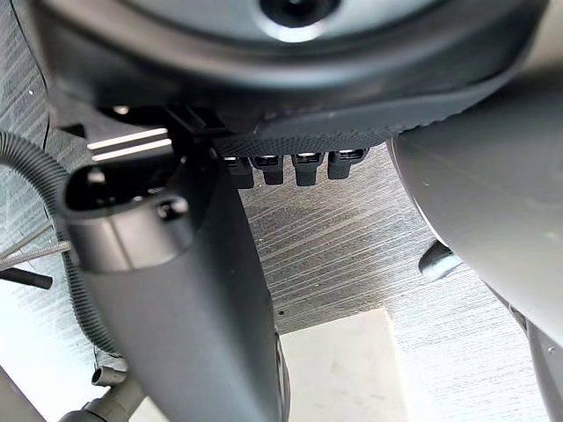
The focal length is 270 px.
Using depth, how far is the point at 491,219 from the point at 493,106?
~3.9 cm
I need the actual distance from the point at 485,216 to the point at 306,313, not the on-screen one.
~63.1 cm
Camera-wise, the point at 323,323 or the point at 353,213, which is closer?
The point at 353,213
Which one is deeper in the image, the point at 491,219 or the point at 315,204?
The point at 315,204
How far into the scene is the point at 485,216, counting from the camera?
~9.1 cm
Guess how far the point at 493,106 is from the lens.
~6.9 cm
